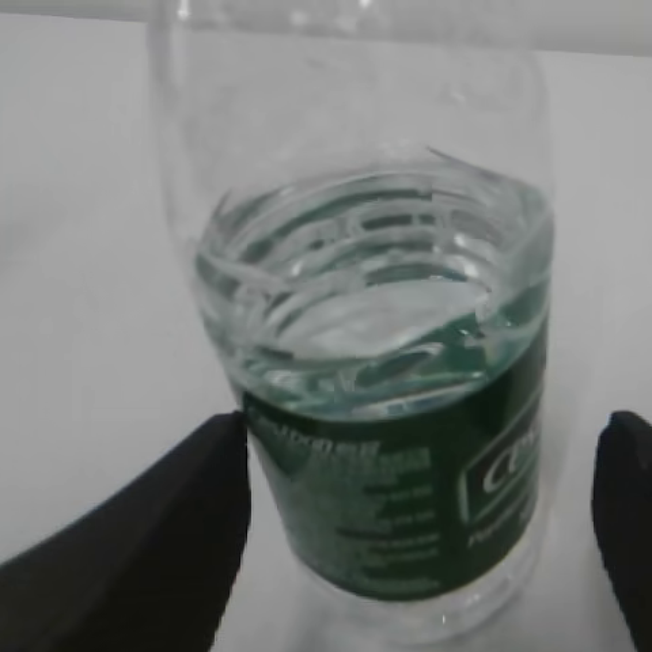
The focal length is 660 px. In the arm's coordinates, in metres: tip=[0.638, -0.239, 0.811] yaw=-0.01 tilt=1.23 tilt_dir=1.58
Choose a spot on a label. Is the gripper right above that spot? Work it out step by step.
Label: pixel (404, 508)
Where the gripper would land: (427, 579)
Gap right in the picture: about -0.003 m
Gap up in the picture: about -0.012 m (as if seen from straight overhead; perspective puts the point's pixel above the landing spot)
Picture right, in the arm's axes = (cos(yaw), sin(yaw)) = (cos(-0.01), sin(-0.01)) = (1.000, -0.010)
Picture up, in the arm's axes = (-sin(yaw), cos(yaw)) = (0.010, 1.000)
Move = gap right * picture right + gap up * picture up = -0.003 * (1.000, -0.010) + (-0.012) * (0.010, 1.000) = (-0.003, -0.012) m
Target = tip + move = (0.638, -0.239) + (-0.003, -0.012) = (0.635, -0.251) m
Length of the move = sqrt((-0.003)^2 + (-0.012)^2) = 0.012 m
Lined up (within 0.02 m)? 0.012 < 0.02, so yes
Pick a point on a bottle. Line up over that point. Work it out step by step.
Bottle: pixel (356, 166)
Where the gripper would land: (427, 579)
Gap right in the picture: about -0.029 m
Gap up in the picture: about 0.212 m
Picture right, in the arm's axes = (cos(yaw), sin(yaw)) = (cos(-0.01), sin(-0.01)) = (1.000, -0.010)
Picture up, in the arm's axes = (-sin(yaw), cos(yaw)) = (0.010, 1.000)
Move = gap right * picture right + gap up * picture up = -0.029 * (1.000, -0.010) + 0.212 * (0.010, 1.000) = (-0.027, 0.212) m
Target = tip + move = (0.638, -0.239) + (-0.027, 0.212) = (0.611, -0.027) m
Length of the move = sqrt((-0.027)^2 + 0.212^2) = 0.214 m
Lined up already (within 0.02 m)? 0.214 >= 0.02, so no
